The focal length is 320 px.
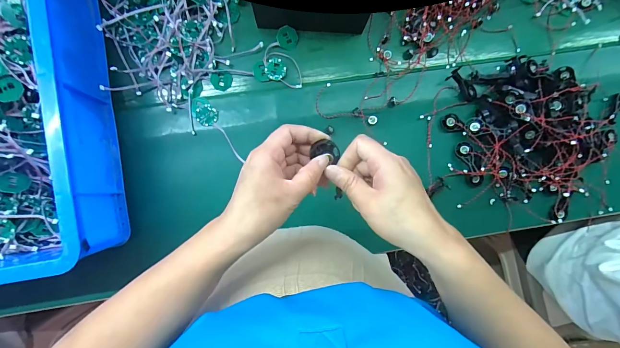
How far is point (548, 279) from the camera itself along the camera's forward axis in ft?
2.290

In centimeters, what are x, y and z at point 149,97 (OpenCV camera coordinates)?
(-27.2, -13.0, 53.6)

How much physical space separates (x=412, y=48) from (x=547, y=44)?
244mm

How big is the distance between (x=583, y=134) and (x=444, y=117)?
0.210m

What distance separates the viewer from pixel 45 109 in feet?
1.209

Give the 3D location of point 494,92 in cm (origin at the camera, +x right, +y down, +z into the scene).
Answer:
(31.7, -14.0, 54.4)

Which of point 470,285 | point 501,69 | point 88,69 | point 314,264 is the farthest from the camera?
point 501,69

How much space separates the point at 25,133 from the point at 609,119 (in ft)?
2.963

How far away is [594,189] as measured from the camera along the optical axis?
0.550 m

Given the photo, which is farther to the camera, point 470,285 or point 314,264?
point 314,264

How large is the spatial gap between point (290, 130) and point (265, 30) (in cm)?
34.0

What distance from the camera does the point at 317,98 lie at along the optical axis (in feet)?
1.737

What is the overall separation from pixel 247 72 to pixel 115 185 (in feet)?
0.907

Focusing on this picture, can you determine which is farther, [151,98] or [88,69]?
[151,98]

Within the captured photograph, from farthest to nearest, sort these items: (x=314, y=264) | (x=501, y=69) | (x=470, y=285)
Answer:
(x=501, y=69)
(x=314, y=264)
(x=470, y=285)

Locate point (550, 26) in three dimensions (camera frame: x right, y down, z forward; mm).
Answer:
(426, -261, 558)

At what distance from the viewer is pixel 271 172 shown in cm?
26.2

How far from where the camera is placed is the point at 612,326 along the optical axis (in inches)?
24.04

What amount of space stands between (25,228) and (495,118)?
0.729m

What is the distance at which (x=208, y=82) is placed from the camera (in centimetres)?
52.8

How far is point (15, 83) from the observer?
405mm

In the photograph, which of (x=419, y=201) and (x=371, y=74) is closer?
(x=419, y=201)

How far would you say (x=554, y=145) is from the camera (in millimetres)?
518
